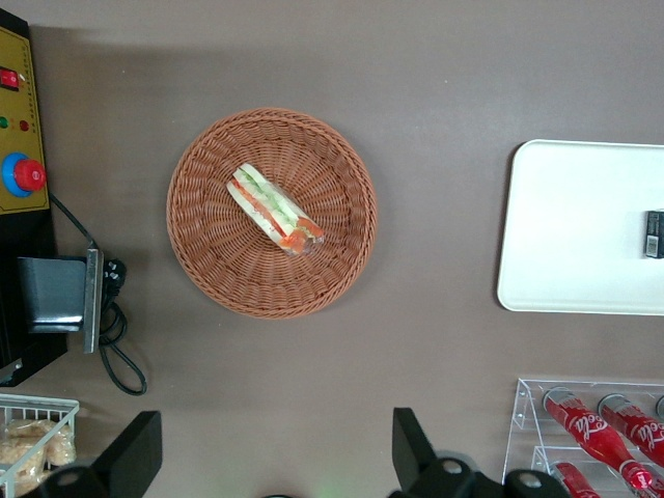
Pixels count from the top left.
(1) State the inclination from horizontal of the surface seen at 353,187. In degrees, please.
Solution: 56 degrees
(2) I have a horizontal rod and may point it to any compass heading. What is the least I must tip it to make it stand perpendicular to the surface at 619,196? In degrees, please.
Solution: 90 degrees
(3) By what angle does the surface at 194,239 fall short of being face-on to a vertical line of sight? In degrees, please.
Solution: 57 degrees
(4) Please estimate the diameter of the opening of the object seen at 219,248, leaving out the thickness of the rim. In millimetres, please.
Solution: 274 millimetres
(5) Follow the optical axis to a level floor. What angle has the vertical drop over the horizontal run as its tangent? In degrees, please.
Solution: 79 degrees
